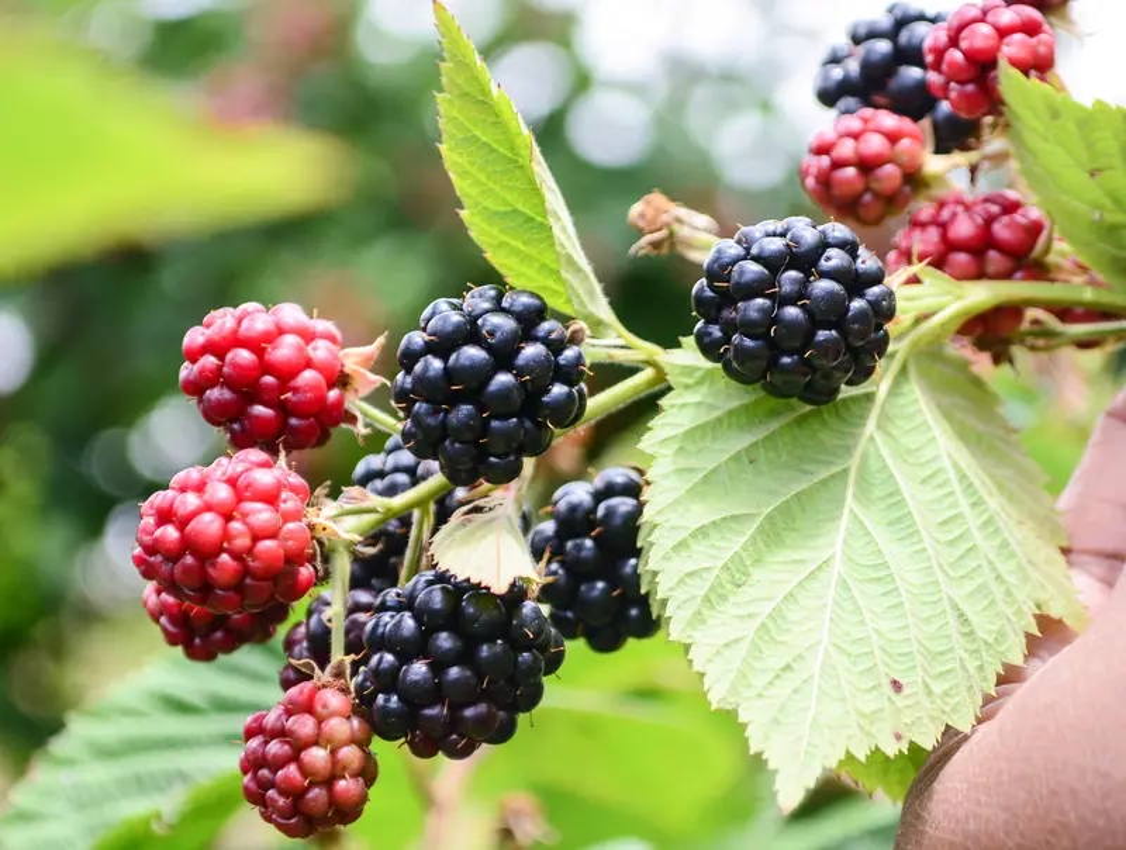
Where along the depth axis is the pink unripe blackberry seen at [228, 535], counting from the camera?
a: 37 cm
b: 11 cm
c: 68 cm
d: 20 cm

d

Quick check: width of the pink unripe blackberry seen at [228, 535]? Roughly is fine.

2 cm.

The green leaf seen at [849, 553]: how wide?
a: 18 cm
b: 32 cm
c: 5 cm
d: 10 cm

c

